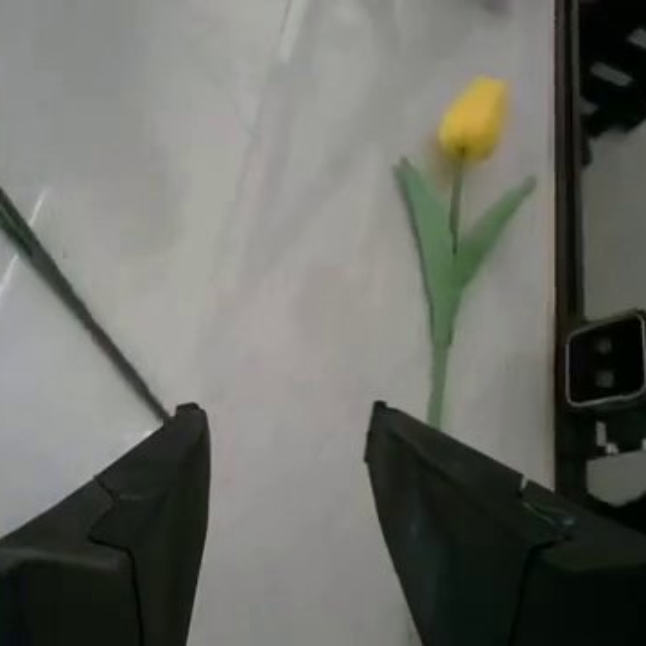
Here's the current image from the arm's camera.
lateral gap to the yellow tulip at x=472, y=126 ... right by 12 cm
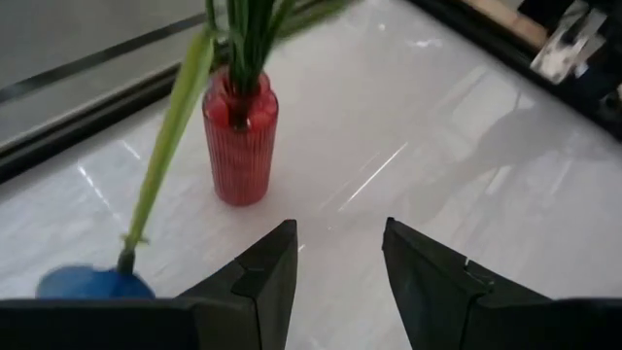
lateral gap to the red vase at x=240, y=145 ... left by 6 cm
